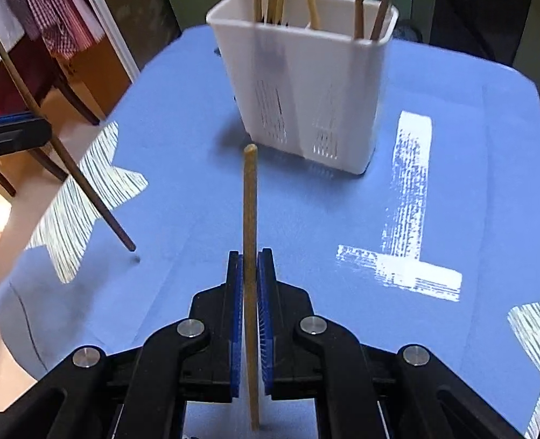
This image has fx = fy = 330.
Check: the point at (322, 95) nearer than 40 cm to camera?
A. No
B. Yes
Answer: B
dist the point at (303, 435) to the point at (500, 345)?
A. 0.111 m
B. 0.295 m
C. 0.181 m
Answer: C
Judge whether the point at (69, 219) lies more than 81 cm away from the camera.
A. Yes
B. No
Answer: B
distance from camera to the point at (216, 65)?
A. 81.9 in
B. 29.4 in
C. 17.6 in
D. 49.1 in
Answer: C
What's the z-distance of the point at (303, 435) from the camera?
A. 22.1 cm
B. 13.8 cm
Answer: A
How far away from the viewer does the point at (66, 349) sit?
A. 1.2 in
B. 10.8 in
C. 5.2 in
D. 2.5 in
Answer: B
